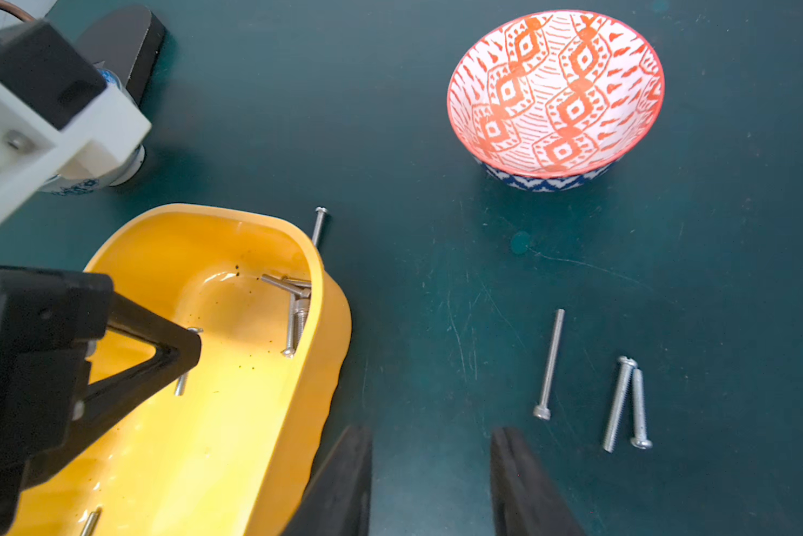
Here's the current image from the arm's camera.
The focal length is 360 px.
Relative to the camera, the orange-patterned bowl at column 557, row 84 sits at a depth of 10.2 in.
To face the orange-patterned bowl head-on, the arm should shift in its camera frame up.
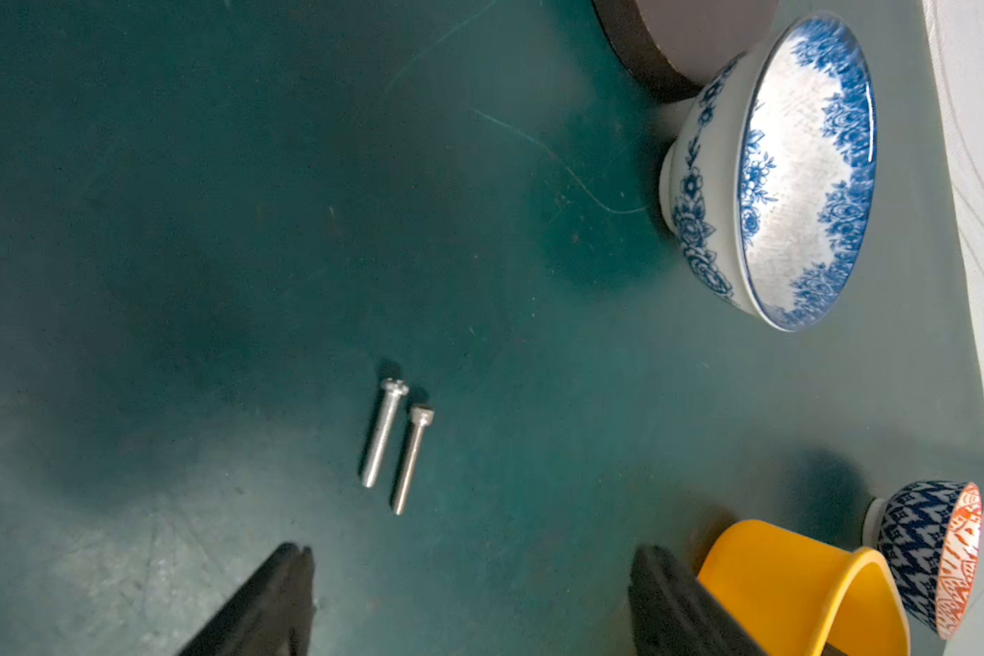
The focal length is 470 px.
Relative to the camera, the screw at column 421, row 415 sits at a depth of 6.2 in.
